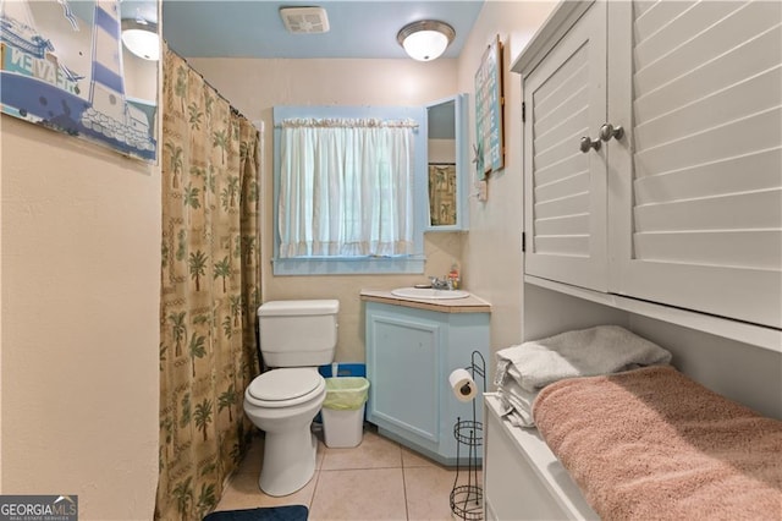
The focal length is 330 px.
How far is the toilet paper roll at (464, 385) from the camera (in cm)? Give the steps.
Edge pixels: (455, 369), (470, 400)
True size ≈ 12.7 cm
Apparent size = sqrt((470 - 455)^2 + (400 - 369)^2) = 34 px
Depth = focal length * true size / apparent size = 330 * 12.7 / 34 = 123.3 cm
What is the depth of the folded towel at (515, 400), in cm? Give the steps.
Edge pixels: (514, 380), (514, 426)
True size ≈ 11.4 cm
Apparent size = 426 - 380 = 46 px
Depth = focal length * true size / apparent size = 330 * 11.4 / 46 = 81.8 cm
